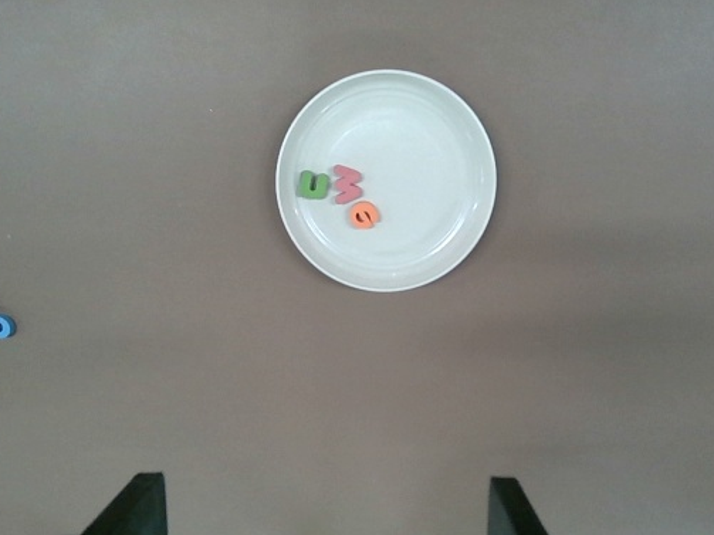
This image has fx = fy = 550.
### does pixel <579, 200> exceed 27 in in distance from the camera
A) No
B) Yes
A

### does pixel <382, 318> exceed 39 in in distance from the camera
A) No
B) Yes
A

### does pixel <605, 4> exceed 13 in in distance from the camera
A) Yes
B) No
A

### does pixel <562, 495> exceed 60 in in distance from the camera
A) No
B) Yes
A

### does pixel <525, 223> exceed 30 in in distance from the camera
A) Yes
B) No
B

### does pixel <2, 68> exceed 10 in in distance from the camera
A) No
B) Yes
B

